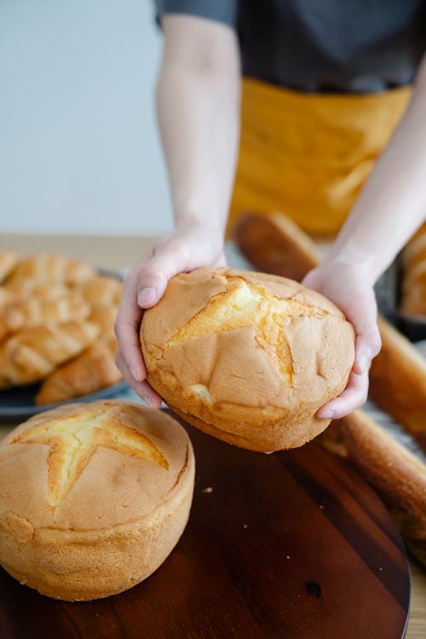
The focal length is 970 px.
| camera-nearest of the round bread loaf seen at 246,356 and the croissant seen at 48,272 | The round bread loaf |
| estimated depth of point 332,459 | 843 mm |
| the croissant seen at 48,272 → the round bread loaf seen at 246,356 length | 459 mm |
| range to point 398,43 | 1055 mm |
